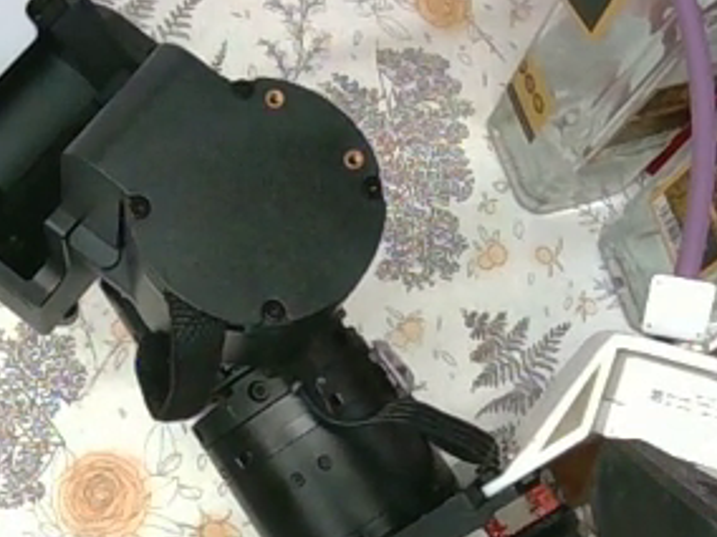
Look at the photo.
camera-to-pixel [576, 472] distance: 0.294 m
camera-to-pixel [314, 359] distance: 0.292 m
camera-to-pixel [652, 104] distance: 0.451 m
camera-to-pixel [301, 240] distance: 0.246 m
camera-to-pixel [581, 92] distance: 0.467 m
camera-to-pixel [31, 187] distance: 0.297 m
